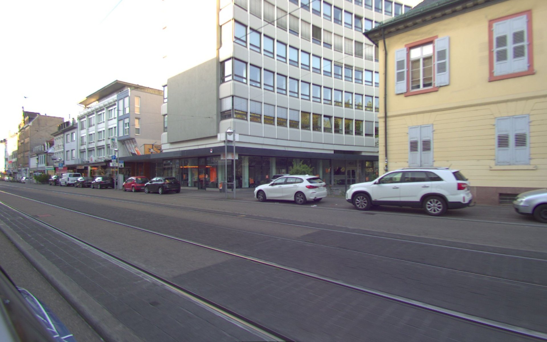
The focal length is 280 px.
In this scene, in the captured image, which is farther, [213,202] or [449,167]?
[213,202]

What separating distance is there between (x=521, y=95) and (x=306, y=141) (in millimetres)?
20075

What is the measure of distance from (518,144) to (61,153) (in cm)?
7213

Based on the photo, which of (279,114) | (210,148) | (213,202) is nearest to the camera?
(213,202)

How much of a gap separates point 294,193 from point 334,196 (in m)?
4.18

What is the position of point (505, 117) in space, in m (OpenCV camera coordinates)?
(10.01, -2.17, 12.03)

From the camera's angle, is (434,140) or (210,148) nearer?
(434,140)

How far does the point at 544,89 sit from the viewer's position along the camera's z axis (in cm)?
1120

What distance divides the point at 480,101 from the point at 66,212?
17904 millimetres

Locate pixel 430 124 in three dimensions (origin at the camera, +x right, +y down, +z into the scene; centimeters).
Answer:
(788, -217, 1393)

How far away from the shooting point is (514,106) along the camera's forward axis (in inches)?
467

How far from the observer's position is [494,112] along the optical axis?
12.3 m

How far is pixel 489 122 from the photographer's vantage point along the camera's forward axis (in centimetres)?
1242

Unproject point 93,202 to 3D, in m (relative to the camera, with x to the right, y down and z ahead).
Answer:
(-9.51, 1.70, 15.37)

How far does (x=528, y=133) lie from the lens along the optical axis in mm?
11539

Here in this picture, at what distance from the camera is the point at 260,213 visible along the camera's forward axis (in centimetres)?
1128

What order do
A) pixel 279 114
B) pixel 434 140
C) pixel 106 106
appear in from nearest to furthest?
1. pixel 434 140
2. pixel 279 114
3. pixel 106 106

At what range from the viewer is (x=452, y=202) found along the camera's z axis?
388 inches

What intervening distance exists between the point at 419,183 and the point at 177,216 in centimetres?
881

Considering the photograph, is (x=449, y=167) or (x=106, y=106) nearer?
(x=449, y=167)

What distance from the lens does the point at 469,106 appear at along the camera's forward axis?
12860 millimetres

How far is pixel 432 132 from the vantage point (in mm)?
13843

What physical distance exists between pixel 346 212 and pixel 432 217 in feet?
9.80
